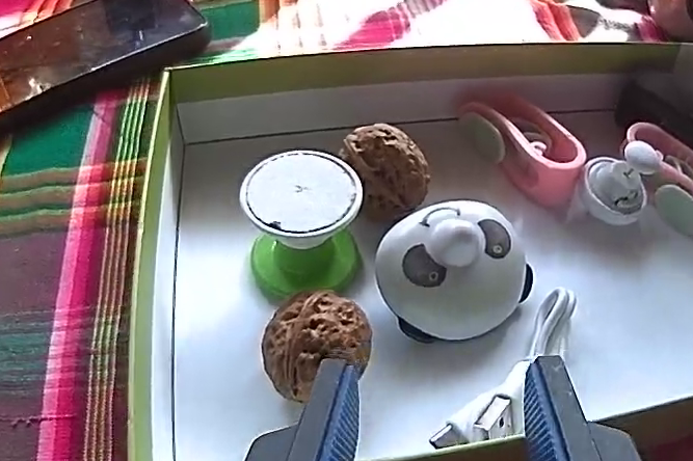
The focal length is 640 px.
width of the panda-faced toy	43 mm.
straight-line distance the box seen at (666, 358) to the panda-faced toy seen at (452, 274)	73 mm.
